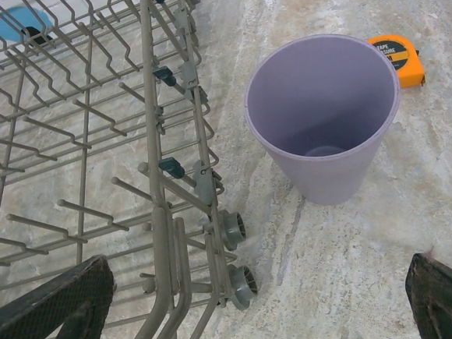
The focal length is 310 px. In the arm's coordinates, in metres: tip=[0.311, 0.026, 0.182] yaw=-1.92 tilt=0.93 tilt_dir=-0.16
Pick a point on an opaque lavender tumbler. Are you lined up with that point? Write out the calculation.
Opaque lavender tumbler: pixel (323, 97)
Going straight down, the gripper lands at: (312, 294)
Error right in the picture ≈ 0.027 m
Error up in the picture ≈ 0.134 m
Picture right, in the arm's axes = (cos(yaw), sin(yaw)) = (cos(-1.92), sin(-1.92)) = (-0.342, -0.940)
Picture up, in the arm's axes = (-sin(yaw), cos(yaw)) = (0.940, -0.342)
Move = error right * picture right + error up * picture up = 0.027 * (-0.342, -0.940) + 0.134 * (0.940, -0.342) = (0.117, -0.071) m
New position = tip + move = (0.311, 0.026) + (0.117, -0.071) = (0.428, -0.045) m
Length of the move = sqrt(0.117^2 + (-0.071)^2) = 0.137 m
Lined up (within 0.02 m)? 0.137 >= 0.02, so no
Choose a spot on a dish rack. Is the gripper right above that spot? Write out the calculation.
Dish rack: pixel (79, 128)
Going straight down, the gripper lands at: (312, 294)
Error right in the picture ≈ -0.284 m
Error up in the picture ≈ 0.200 m
Picture right, in the arm's axes = (cos(yaw), sin(yaw)) = (cos(-1.92), sin(-1.92)) = (-0.342, -0.940)
Picture up, in the arm's axes = (-sin(yaw), cos(yaw)) = (0.940, -0.342)
Move = error right * picture right + error up * picture up = -0.284 * (-0.342, -0.940) + 0.200 * (0.940, -0.342) = (0.285, 0.199) m
New position = tip + move = (0.311, 0.026) + (0.285, 0.199) = (0.596, 0.225) m
Length of the move = sqrt(0.285^2 + 0.199^2) = 0.348 m
Lined up (within 0.02 m)? 0.348 >= 0.02, so no
